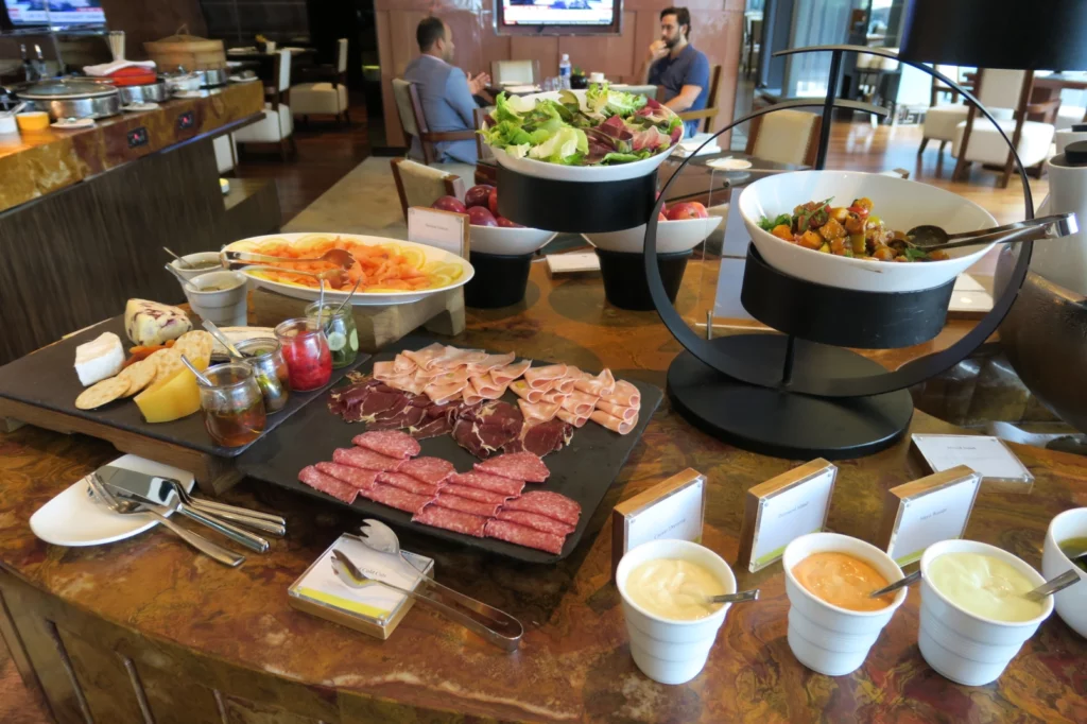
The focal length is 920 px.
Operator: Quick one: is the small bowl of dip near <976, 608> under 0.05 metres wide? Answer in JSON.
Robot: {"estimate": false}
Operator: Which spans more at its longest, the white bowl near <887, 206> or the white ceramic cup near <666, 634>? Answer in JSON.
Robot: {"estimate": "white bowl"}
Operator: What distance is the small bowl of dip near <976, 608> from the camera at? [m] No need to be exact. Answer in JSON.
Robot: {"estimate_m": 0.71}
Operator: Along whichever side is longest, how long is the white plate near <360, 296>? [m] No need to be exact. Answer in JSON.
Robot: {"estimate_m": 0.31}
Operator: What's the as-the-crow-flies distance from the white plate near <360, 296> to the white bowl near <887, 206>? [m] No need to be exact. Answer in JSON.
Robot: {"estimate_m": 0.62}
